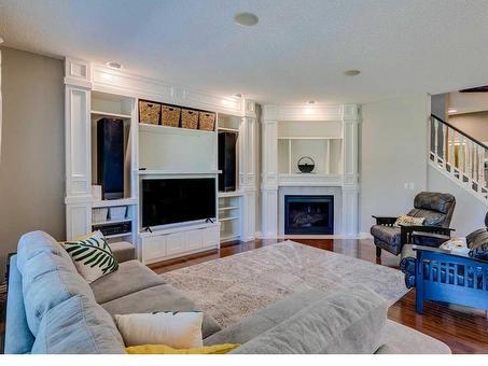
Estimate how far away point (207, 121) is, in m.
4.58
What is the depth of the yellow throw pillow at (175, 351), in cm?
95.1
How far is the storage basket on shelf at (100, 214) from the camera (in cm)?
361.5
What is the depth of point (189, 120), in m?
4.37
